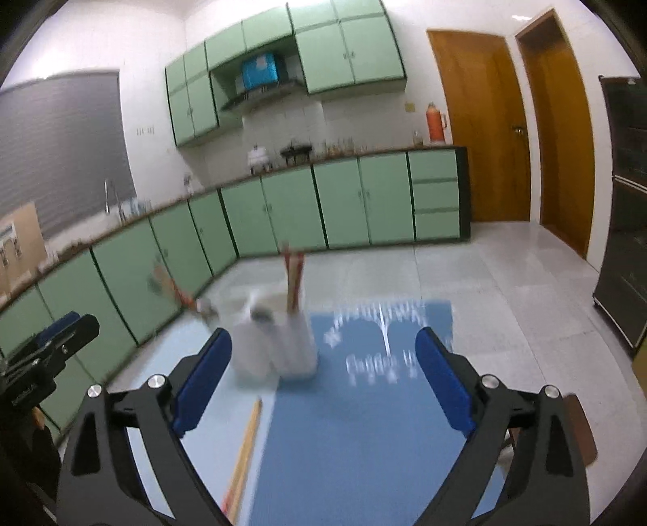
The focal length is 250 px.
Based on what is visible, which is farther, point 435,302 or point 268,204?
point 268,204

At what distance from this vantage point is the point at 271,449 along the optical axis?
23.7cm

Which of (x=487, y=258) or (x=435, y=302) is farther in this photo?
(x=487, y=258)

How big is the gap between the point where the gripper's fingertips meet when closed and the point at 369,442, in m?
0.203

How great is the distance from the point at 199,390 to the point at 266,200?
211.5 cm

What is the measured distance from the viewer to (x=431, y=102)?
1.769 m

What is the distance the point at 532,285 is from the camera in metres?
1.099

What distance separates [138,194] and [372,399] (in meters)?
2.419

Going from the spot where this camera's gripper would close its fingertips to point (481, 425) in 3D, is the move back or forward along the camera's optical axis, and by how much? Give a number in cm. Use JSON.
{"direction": "back", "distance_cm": 8.0}

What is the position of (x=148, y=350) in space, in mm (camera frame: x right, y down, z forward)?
(-1148, 559, 1253)

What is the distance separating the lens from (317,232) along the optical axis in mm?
2080

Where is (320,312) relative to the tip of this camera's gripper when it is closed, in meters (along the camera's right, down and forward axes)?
(-0.008, 0.059, 0.356)

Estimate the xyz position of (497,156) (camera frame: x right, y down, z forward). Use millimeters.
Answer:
(1693, -1056, 1809)

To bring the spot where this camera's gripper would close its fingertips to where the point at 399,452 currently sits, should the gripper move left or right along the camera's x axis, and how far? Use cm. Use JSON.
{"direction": "right", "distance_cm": 8.3}

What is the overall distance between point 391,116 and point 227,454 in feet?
8.085

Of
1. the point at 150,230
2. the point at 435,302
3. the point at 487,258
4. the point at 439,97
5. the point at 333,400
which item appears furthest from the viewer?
the point at 439,97

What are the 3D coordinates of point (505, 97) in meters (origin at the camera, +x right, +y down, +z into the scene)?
(1.765, -1.629, 1.494)

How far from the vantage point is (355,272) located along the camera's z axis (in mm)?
1727

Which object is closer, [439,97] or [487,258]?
[487,258]

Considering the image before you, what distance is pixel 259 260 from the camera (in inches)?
90.70

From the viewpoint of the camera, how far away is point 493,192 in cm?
198.2

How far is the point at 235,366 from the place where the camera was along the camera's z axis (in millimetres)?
352

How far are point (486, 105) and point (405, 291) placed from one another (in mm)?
1998

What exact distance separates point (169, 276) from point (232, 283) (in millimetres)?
558

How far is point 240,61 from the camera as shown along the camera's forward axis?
1.667m

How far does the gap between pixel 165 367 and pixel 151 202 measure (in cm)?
213.5

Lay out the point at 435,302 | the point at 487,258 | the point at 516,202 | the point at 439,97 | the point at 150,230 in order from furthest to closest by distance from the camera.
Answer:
1. the point at 516,202
2. the point at 439,97
3. the point at 487,258
4. the point at 150,230
5. the point at 435,302
